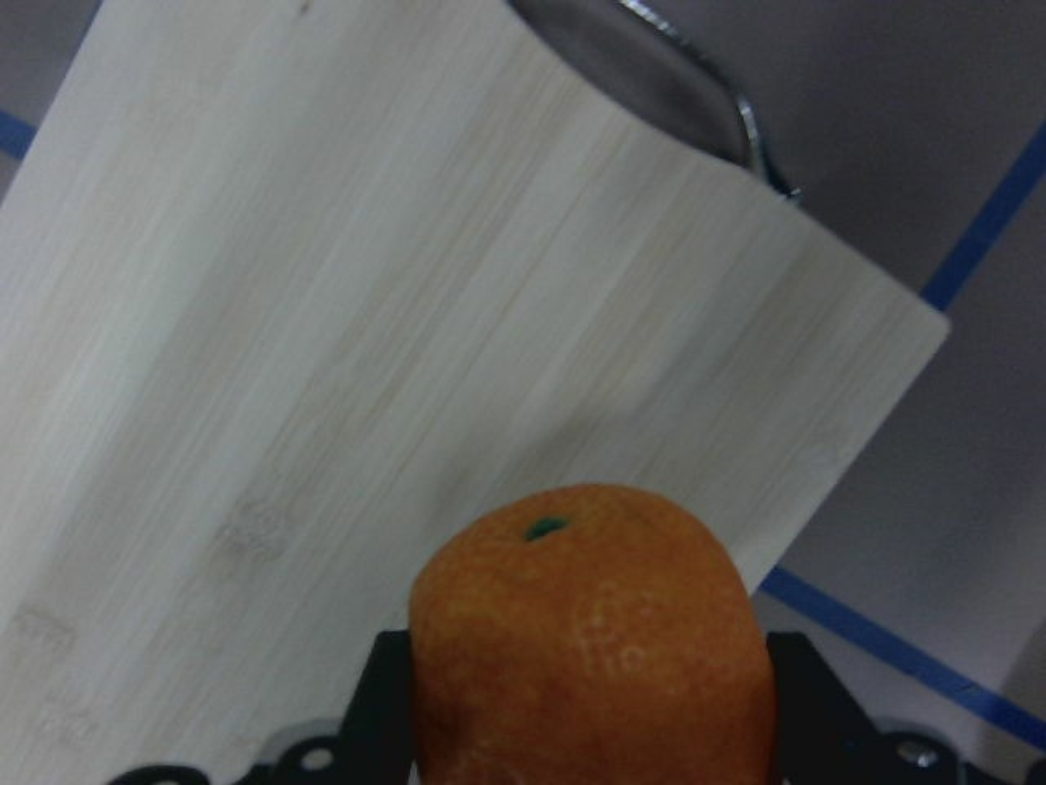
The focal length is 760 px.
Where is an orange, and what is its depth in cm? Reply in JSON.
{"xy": [585, 638], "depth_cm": 11.9}
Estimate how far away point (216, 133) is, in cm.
18.1
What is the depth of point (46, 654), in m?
0.205
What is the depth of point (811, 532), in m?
0.259
